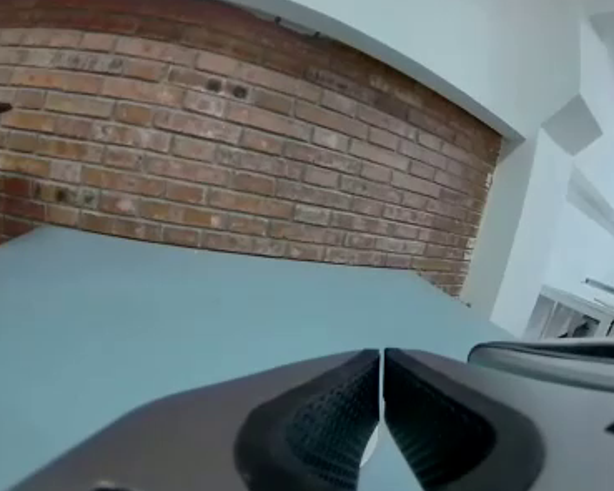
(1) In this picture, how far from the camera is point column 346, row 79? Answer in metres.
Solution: About 0.654 m.
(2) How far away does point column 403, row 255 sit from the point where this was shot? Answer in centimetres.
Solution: That's 86.9 cm.
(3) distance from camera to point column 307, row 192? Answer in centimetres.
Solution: I'd say 73.1 cm.
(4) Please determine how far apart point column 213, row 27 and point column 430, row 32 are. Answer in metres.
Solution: Straight line: 0.606 m.
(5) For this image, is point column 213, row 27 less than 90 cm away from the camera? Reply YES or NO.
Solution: YES
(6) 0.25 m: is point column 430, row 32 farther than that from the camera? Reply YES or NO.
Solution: YES
